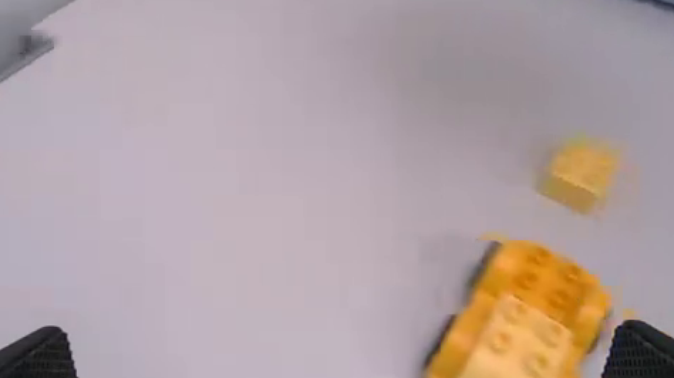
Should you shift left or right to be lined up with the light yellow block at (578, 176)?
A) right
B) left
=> A
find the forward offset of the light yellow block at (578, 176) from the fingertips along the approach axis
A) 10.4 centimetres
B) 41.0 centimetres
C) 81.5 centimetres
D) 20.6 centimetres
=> D
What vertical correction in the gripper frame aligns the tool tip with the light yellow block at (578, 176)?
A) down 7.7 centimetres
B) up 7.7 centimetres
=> A
